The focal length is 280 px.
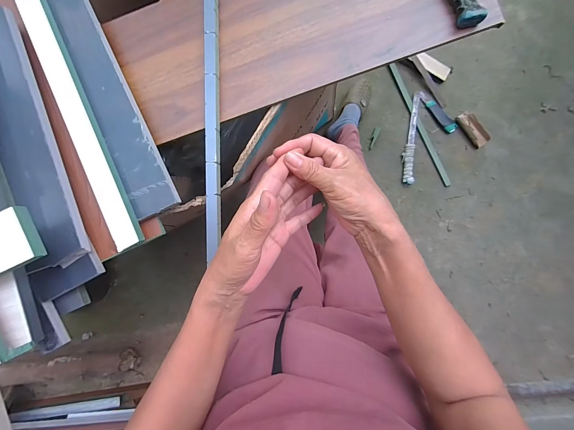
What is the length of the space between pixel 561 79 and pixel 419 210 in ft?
2.122

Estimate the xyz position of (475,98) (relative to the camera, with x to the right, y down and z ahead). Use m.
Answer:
(0.655, -0.404, 0.977)

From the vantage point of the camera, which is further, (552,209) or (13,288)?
(552,209)

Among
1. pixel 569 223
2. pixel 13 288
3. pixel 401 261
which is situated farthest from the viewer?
pixel 569 223

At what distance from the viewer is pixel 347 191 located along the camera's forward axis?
0.835 ft

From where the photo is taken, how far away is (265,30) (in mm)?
422

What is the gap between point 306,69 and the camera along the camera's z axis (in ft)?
1.355

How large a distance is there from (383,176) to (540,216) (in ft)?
1.755

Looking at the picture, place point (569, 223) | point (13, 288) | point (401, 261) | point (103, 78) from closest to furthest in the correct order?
point (401, 261) < point (13, 288) < point (103, 78) < point (569, 223)

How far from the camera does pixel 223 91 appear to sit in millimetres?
428

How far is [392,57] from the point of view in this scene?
0.403 meters

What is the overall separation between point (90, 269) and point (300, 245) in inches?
12.71

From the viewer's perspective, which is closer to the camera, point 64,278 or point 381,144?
point 64,278

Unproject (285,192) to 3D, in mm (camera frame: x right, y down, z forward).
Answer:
(-2, -22, 277)

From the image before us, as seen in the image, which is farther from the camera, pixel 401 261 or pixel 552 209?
pixel 552 209

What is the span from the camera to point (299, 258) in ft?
1.521

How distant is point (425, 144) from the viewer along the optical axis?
3.083ft

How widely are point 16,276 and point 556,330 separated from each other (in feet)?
4.547

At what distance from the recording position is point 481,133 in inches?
36.49

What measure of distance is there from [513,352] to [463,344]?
3.077ft

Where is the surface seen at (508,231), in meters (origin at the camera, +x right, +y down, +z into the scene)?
(0.745, 0.055, 0.950)

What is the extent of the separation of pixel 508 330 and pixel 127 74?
123.8 centimetres

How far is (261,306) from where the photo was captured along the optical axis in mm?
405
